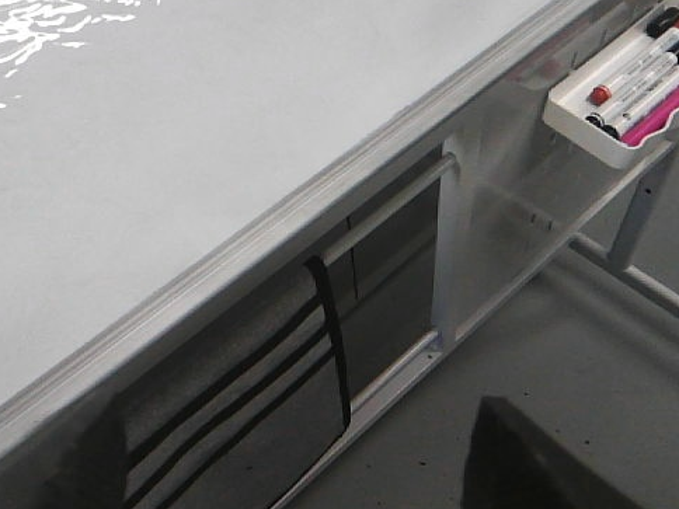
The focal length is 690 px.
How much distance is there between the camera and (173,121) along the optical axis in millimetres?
314

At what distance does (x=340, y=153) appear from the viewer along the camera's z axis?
1.204 ft

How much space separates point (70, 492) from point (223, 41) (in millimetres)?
268

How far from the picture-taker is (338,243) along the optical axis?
0.48 metres

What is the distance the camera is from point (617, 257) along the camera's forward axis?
3.938 feet

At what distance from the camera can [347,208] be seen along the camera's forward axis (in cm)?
38.9

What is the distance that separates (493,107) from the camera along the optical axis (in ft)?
1.70

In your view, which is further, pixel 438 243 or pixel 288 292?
pixel 438 243

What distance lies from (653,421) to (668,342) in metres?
0.15

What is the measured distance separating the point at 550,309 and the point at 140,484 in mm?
967

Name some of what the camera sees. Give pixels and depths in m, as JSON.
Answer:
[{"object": "tray", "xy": [578, 112], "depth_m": 0.576}]

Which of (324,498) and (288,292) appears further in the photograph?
(324,498)

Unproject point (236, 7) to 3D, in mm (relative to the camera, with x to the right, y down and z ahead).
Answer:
(-48, -115, 321)

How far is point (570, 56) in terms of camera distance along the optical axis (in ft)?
1.87

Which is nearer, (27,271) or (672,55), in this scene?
(27,271)

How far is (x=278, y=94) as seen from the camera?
13.43 inches

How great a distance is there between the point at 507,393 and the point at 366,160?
90.2 centimetres

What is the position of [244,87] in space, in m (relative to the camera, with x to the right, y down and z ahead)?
(-0.046, -0.081, 0.331)
